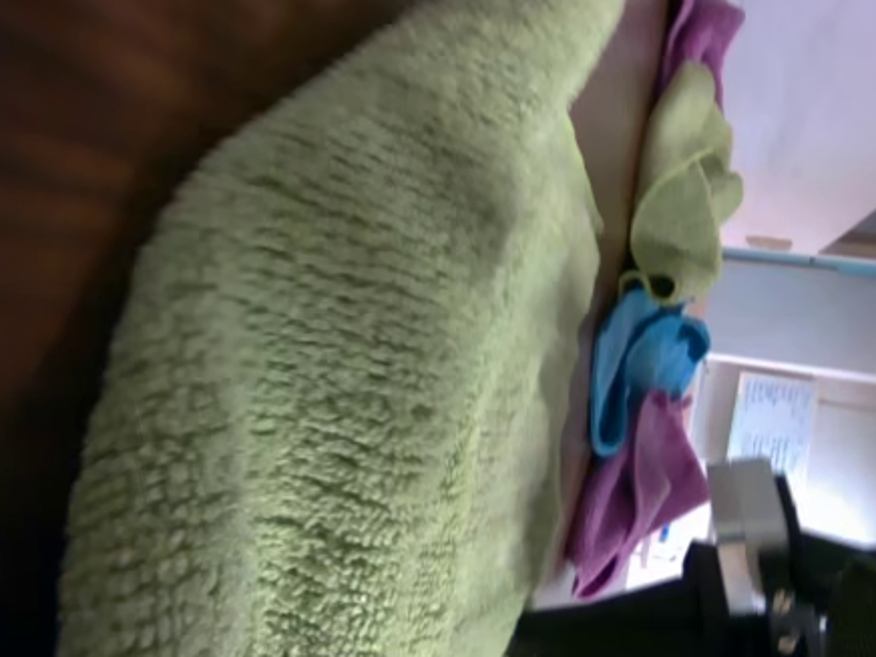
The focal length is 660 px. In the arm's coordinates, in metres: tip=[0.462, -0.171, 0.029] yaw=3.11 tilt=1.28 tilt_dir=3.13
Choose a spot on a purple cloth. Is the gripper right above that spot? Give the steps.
Purple cloth: at (647, 485)
Where the gripper would land: (265, 526)
Gap right in the picture ≈ 0.317 m
Gap up in the picture ≈ -0.203 m, after correcting for the viewing angle (in raw pixels, the point is above the landing spot)
Picture right, in the arm's axes = (cos(yaw), sin(yaw)) = (cos(3.11), sin(3.11)) = (-1.000, 0.032)
Picture up, in the arm's axes = (-sin(yaw), cos(yaw)) = (-0.032, -1.000)
Move = gap right × picture right + gap up × picture up = 0.317 × (-1.000, 0.032) + (-0.203) × (-0.032, -1.000) = (-0.311, 0.213) m
Target = tip + move = (0.462, -0.171) + (-0.311, 0.213) = (0.151, 0.042) m
Distance to move = √((-0.311)² + 0.213²) = 0.377 m
Lined up (within 0.02 m)? 0.377 ≥ 0.02, so no
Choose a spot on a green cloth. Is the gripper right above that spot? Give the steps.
Green cloth: at (688, 183)
Where the gripper would land: (265, 526)
Gap right in the picture ≈ 0.408 m
Gap up in the picture ≈ -0.011 m, after correcting for the viewing angle (in raw pixels, the point is above the landing spot)
Picture right, in the arm's axes = (cos(yaw), sin(yaw)) = (cos(3.11), sin(3.11)) = (-1.000, 0.032)
Picture up, in the arm's axes = (-sin(yaw), cos(yaw)) = (-0.032, -1.000)
Move = gap right × picture right + gap up × picture up = 0.408 × (-1.000, 0.032) + (-0.011) × (-0.032, -1.000) = (-0.408, 0.024) m
Target = tip + move = (0.462, -0.171) + (-0.408, 0.024) = (0.054, -0.147) m
Distance to move = √((-0.408)² + 0.024²) = 0.409 m
Lined up (within 0.02 m)? 0.409 ≥ 0.02, so no
